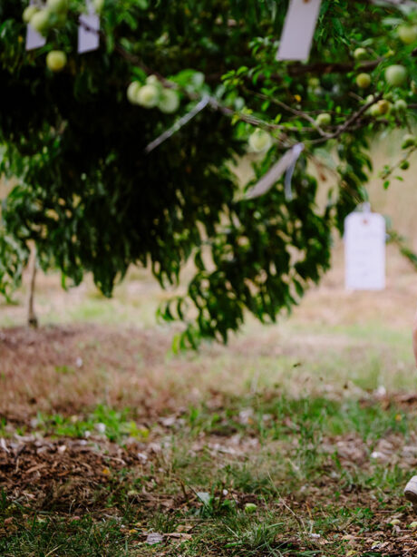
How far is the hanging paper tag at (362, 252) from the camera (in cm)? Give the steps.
Opposite edges: (365, 203), (365, 290)
Real span ~ 23.8 cm
Apparent span = 290 - 203 = 87 px
Focal length ~ 3100 px
Depth = focal length * real span / apparent span = 3100 * 23.8 / 87 = 848.0 cm
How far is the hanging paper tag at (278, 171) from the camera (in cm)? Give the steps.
Opposite edges: (303, 143), (248, 199)
Real span ~ 18.3 cm
Apparent span = sqrt((303 - 248)**2 + (199 - 143)**2) = 78 px
Depth = focal length * real span / apparent span = 3100 * 18.3 / 78 = 727.3 cm
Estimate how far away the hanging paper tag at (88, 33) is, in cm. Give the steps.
Opposite edges: (88, 13), (87, 52)
Real span ~ 9.1 cm
Apparent span = sqrt((88 - 87)**2 + (52 - 13)**2) = 39 px
Depth = focal length * real span / apparent span = 3100 * 9.1 / 39 = 723.3 cm
